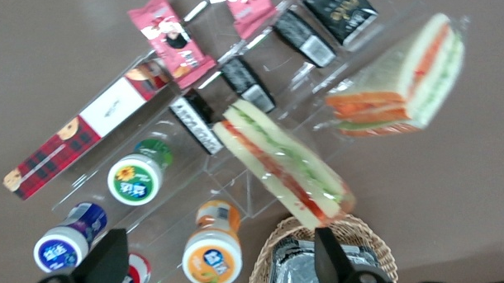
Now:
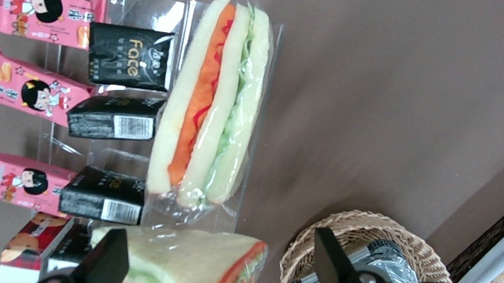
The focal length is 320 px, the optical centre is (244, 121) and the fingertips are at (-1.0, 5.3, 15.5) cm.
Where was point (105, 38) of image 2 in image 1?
out of view
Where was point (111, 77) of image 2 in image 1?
[318, 9]
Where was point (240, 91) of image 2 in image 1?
[444, 78]
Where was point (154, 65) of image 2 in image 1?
[350, 22]
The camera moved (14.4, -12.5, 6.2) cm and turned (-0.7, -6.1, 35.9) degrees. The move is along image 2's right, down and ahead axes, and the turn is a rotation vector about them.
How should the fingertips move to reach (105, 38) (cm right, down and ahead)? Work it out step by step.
In image 1: out of view, so can't triangulate
Depth by eye: about 27.1 cm
Right of the camera: about -11.9 cm
Down from the camera: about -7.2 cm
Offset = (right, down, depth) - fingertips = (-11.9, -7.2, 27.1) - (-1.0, 5.3, 15.5) = (-10.9, -12.5, 11.6) cm
If I closed now, would that point be between the fingertips? no
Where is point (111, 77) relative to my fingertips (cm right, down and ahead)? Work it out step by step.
In image 1: (318, 9)
Lens distortion: small
With the camera's turn undone = (318, 9) rotated by (0.7, 6.1, -35.9) degrees = (269, -30)
Disparity in x = 269 - 111 = 158 px
Pixels from centre = 269 - 244 = 25 px
Depth = (focal length * move right - pixels from centre * move ahead) / disparity = (320 * 14.4 - 25 * 6.2) / 158 = (4608 - 155) / 158 = 4453 / 158 = 28.2 cm
Right of the camera = (x - centre x) * depth / focal length = (111 - 244) * 28.2 / 320 = -11.7 cm
Down from the camera = (y - centre y) * depth / focal length = (77 - 121) * 28.2 / 320 = -3.9 cm
Offset = (right, down, depth) - fingertips = (-11.7, -3.9, 28.2) - (-1.0, 5.3, 15.5) = (-10.7, -9.2, 12.7) cm
If I closed now, would that point be between the fingertips? no
